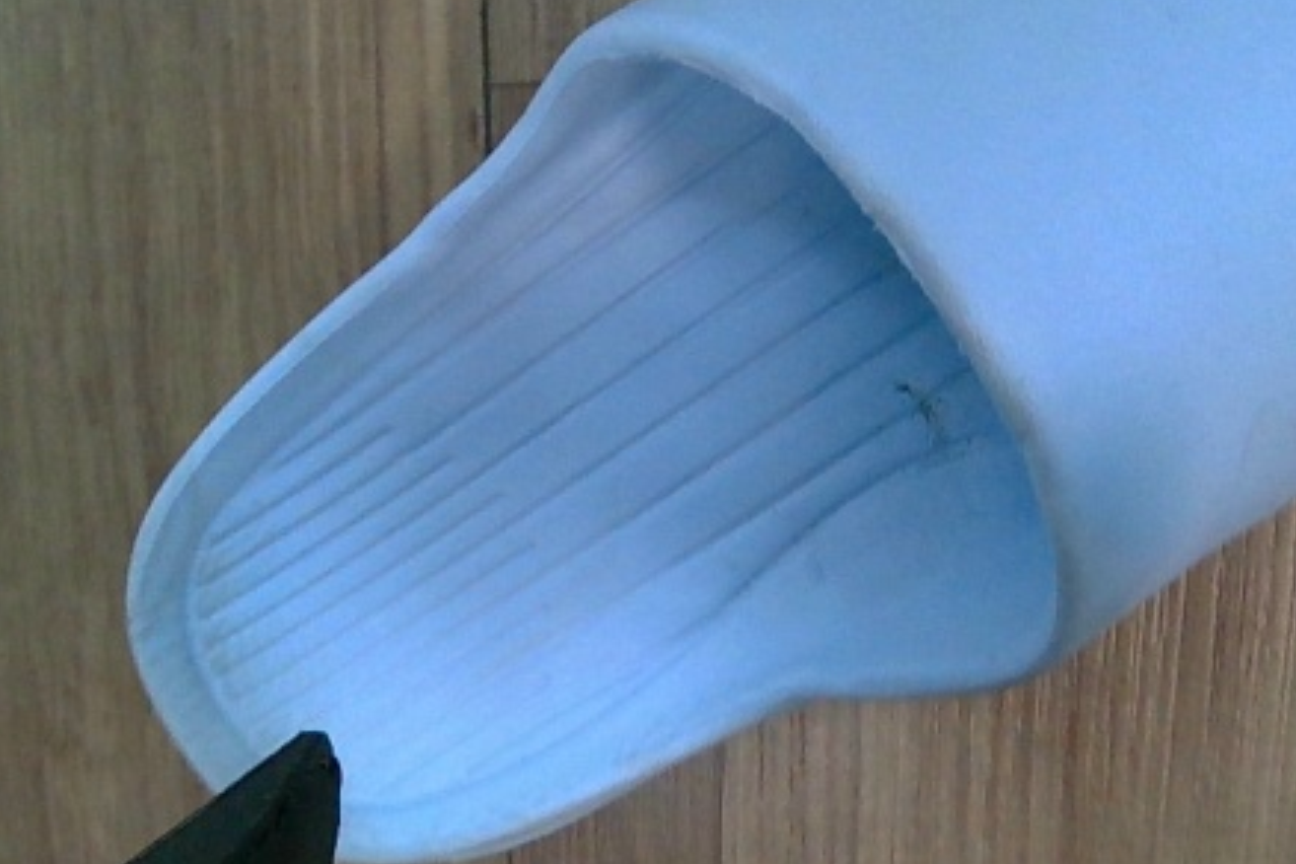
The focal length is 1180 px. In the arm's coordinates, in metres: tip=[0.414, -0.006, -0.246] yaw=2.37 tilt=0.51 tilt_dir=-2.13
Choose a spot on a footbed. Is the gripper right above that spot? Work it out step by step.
Footbed: at (646, 560)
Where the gripper would land: (838, 678)
Gap right in the picture ~ -0.028 m
Gap up in the picture ~ 0.013 m
Picture right, in the arm's axes = (cos(yaw), sin(yaw)) = (cos(2.37), sin(2.37)) = (-0.717, 0.697)
Picture up, in the arm's axes = (-sin(yaw), cos(yaw)) = (-0.697, -0.717)
Move = gap right * picture right + gap up * picture up = -0.028 * (-0.717, 0.697) + 0.013 * (-0.697, -0.717) = (0.011, -0.029) m
Goal = tip + move = (0.414, -0.006) + (0.011, -0.029) = (0.425, -0.035) m
Length of the move = sqrt(0.011**2 + (-0.029)**2) = 0.031 m
Lined up (within 0.02 m)? 0.031 >= 0.02, so no
